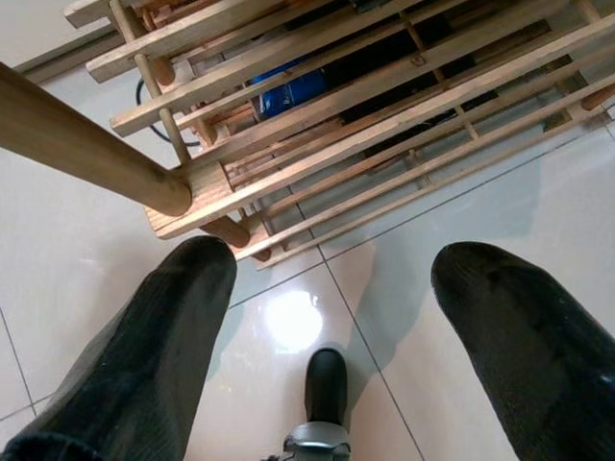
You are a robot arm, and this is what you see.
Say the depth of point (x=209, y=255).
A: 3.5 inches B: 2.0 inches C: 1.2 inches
A
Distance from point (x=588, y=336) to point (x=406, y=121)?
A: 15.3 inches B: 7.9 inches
B
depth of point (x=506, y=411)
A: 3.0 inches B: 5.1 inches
A
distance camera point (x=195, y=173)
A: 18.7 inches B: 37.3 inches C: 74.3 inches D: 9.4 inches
D
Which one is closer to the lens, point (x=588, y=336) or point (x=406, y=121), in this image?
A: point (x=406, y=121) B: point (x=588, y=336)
B
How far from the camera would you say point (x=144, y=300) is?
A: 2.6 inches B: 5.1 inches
A
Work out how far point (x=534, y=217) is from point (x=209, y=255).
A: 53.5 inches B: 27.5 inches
B
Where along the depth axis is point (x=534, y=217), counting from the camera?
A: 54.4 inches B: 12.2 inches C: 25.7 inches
C
